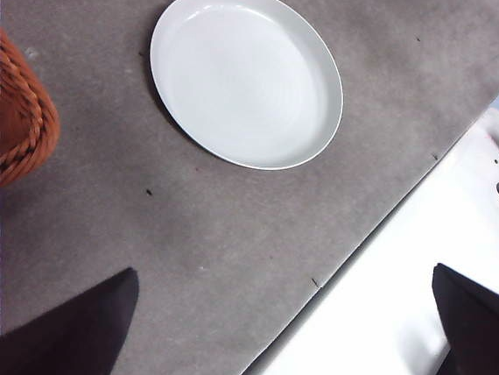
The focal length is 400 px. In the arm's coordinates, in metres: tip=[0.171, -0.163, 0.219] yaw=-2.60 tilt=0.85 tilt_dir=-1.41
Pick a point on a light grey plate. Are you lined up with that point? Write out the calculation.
Light grey plate: pixel (246, 75)
Going straight down, the gripper lands at: (184, 323)
Gap right in the picture ≈ 0.034 m
Gap up in the picture ≈ 0.221 m
Picture right, in the arm's axes = (cos(yaw), sin(yaw)) = (cos(-2.60), sin(-2.60)) = (-0.857, -0.516)
Picture up, in the arm's axes = (-sin(yaw), cos(yaw)) = (0.516, -0.857)
Move = gap right * picture right + gap up * picture up = 0.034 * (-0.857, -0.516) + 0.221 * (0.516, -0.857) = (0.085, -0.207) m
Goal = tip + move = (0.171, -0.163) + (0.085, -0.207) = (0.256, -0.370) m
Distance to move = sqrt(0.085^2 + (-0.207)^2) = 0.224 m
Lined up (within 0.02 m)? 0.224 >= 0.02, so no
